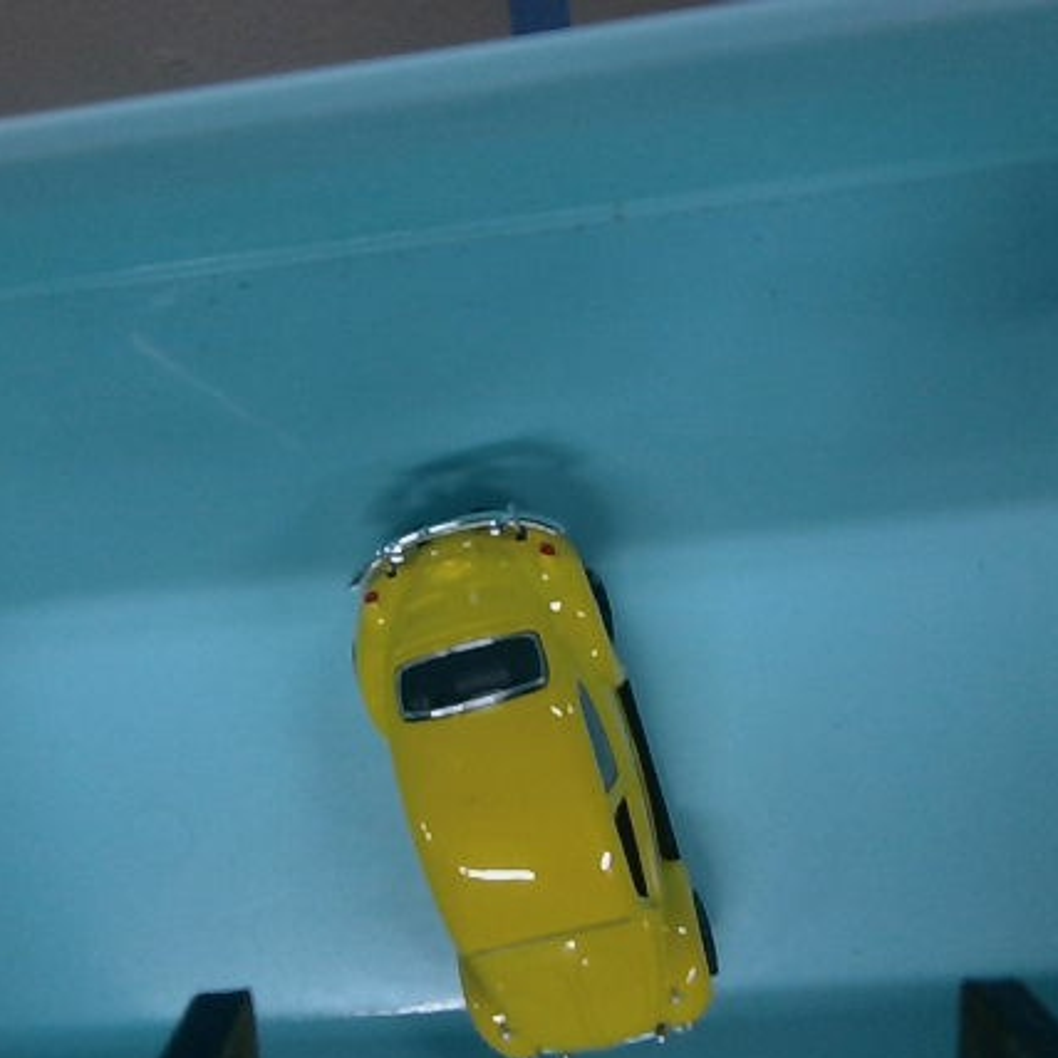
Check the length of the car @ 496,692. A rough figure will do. 11 cm end to end.
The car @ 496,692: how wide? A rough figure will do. It's about 5 cm across.
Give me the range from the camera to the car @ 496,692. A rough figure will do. Depth: 19 cm.
